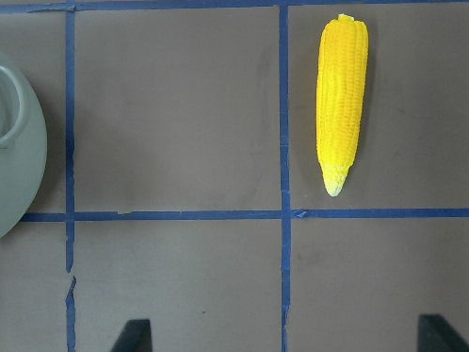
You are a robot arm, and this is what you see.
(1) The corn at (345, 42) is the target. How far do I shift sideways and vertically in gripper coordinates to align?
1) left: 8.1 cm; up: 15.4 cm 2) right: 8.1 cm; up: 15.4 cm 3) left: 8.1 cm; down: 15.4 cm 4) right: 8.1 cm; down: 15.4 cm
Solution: 2
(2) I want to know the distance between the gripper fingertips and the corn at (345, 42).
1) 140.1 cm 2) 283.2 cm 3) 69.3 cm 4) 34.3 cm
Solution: 4
